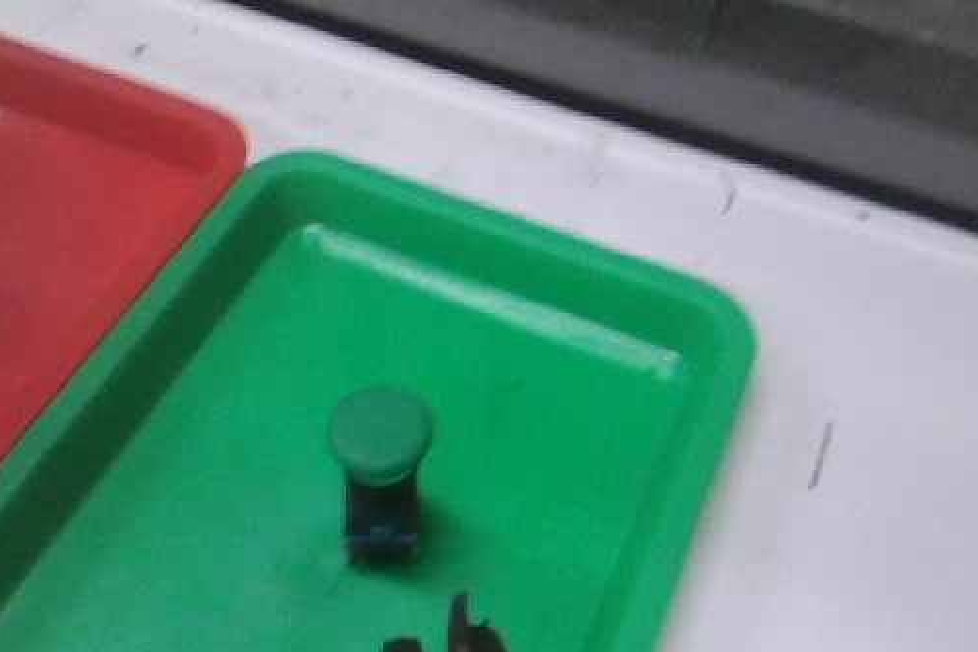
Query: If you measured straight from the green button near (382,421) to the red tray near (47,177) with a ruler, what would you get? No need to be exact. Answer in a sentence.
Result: From the green button near (382,421) to the red tray near (47,177) it is 28 cm.
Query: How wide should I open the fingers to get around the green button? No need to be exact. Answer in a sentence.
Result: The estimated width of the green button is 4 cm.
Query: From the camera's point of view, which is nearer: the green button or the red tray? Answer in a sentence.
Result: Measured from the camera, the closer of the green button and the red tray is the green button.
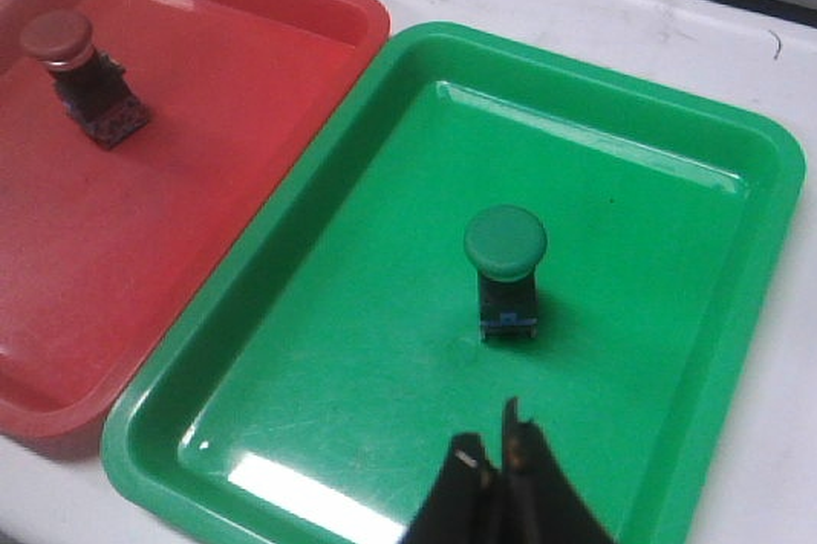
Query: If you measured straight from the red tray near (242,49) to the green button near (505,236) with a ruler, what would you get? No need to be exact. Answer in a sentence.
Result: From the red tray near (242,49) to the green button near (505,236) it is 28 cm.
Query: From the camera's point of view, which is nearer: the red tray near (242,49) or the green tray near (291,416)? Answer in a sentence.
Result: Measured from the camera, the closer of the red tray near (242,49) and the green tray near (291,416) is the green tray.
